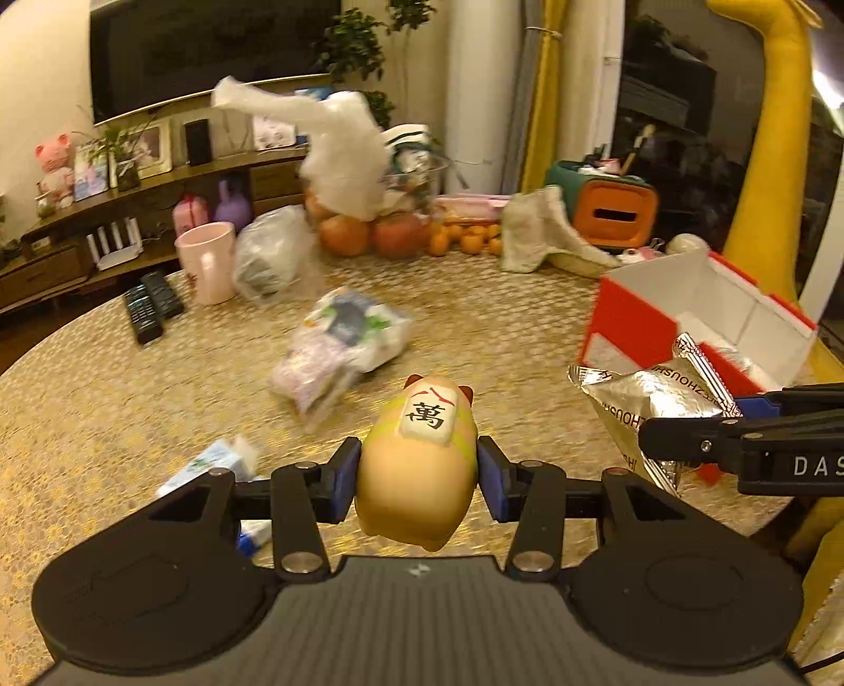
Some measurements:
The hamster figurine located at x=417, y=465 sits 12 centimeters from the camera.
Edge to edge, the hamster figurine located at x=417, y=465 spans 4 centimeters.
